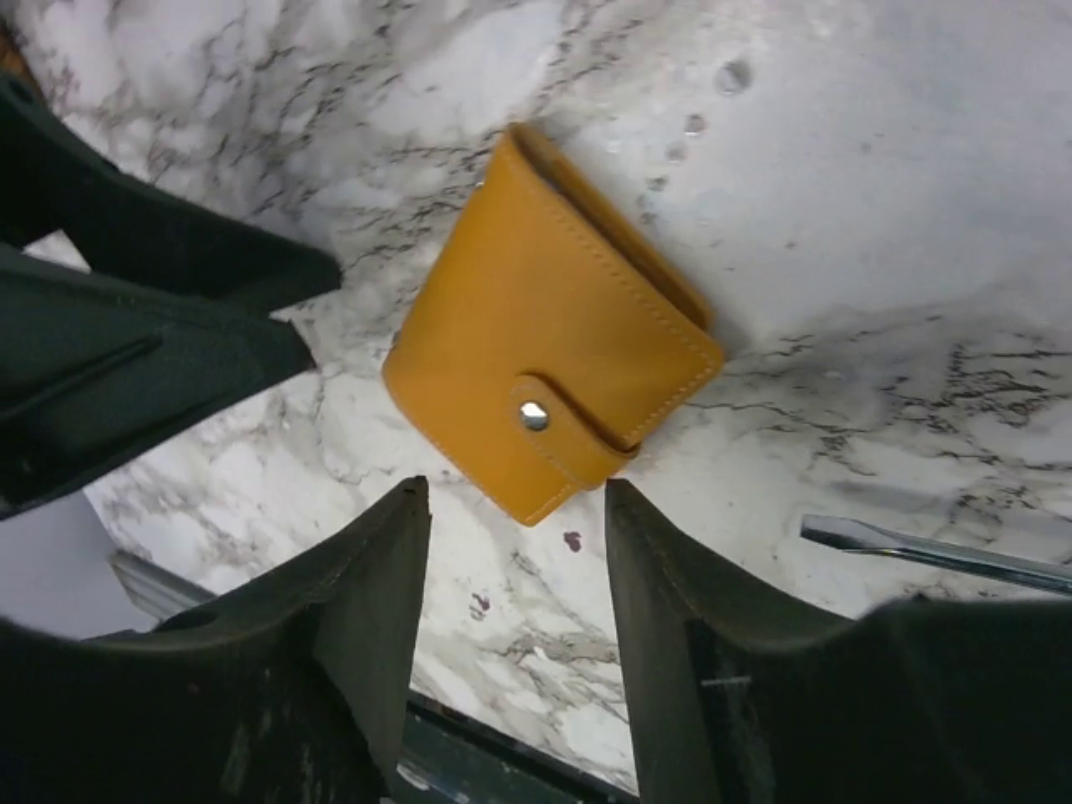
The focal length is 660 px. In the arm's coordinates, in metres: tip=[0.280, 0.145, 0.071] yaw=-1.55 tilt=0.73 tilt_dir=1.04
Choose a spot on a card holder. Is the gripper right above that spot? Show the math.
Card holder: at (553, 339)
Going straight down, the gripper lands at: (611, 418)
Gap right in the picture ≈ -0.017 m
Gap up in the picture ≈ 0.020 m
Picture right, in the arm's axes = (cos(yaw), sin(yaw)) = (cos(-1.55), sin(-1.55)) = (0.021, -1.000)
Picture up, in the arm's axes = (-sin(yaw), cos(yaw)) = (1.000, 0.021)
Move = gap right · picture right + gap up · picture up = -0.017 · (0.021, -1.000) + 0.020 · (1.000, 0.021) = (0.020, 0.017) m
Target = tip + move = (0.280, 0.145) + (0.020, 0.017) = (0.300, 0.162) m
Length of the move = √(0.020² + 0.017²) = 0.026 m
Lined up (within 0.02 m)? 0.026 ≥ 0.02, so no
